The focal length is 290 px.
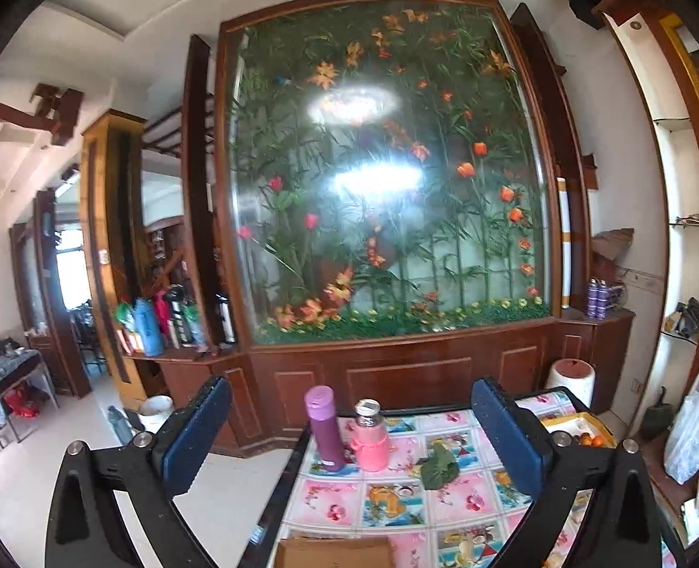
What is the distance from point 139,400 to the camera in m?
1.62

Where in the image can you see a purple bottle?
(325,428)

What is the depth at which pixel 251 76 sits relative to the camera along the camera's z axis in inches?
50.54

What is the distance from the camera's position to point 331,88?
1.26 m

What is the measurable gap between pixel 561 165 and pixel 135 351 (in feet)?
9.92

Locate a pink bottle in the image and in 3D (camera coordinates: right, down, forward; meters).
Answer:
(369, 438), at (0.043, 0.332, 0.549)

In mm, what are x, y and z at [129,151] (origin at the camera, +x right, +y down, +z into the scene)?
(-1726, -1058, 1556)

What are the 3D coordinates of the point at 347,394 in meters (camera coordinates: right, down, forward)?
(-0.010, 0.608, 1.484)

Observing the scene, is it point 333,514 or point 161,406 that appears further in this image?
point 161,406

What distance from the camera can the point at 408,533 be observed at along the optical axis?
14.82 inches

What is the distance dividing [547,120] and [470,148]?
73.2 centimetres

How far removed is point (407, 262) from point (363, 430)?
39.96 inches

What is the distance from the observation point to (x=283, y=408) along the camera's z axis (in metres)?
1.56

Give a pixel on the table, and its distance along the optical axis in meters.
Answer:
[336,505], 0.476 meters

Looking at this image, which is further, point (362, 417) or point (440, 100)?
point (440, 100)

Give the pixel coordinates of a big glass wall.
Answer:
[387,190]

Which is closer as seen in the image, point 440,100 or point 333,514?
point 333,514

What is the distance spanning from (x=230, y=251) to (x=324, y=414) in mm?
1174

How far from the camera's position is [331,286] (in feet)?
4.78

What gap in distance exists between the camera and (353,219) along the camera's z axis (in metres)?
1.39

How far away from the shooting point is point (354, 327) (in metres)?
1.50

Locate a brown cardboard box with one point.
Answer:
(336, 563)
